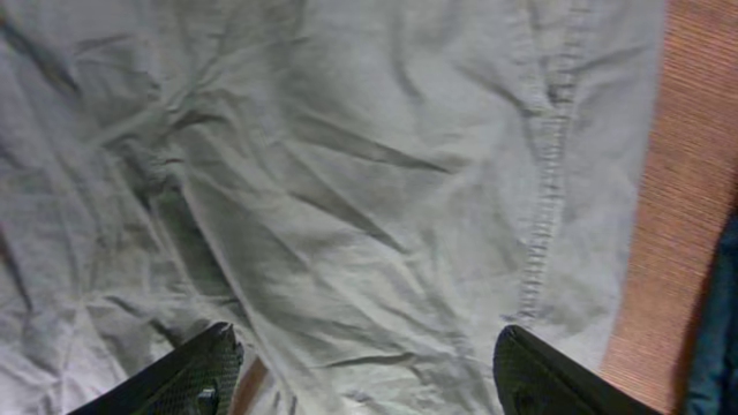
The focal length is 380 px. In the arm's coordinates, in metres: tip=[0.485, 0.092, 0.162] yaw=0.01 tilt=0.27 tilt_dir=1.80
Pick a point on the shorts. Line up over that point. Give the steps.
Shorts: at (345, 173)
Spot straight below the gripper: (380, 215)
Gap right in the image ~ -0.025 m
Gap up in the image ~ 0.029 m
Image right, in the arm's axes = (cos(yaw), sin(yaw)) = (cos(0.01), sin(0.01)) = (1.000, 0.010)
Image up, in the arm's axes = (-sin(yaw), cos(yaw)) = (-0.010, 1.000)
Move = gap right * image right + gap up * image up = -0.025 * (1.000, 0.010) + 0.029 * (-0.010, 1.000) = (-0.025, 0.029) m
New position = tip + move = (0.485, 0.092) + (-0.025, 0.029) = (0.460, 0.121) m
Distance to move = sqrt((-0.025)**2 + 0.029**2) = 0.038 m
Lined up before moving (within 0.02 m)? 0.038 >= 0.02, so no
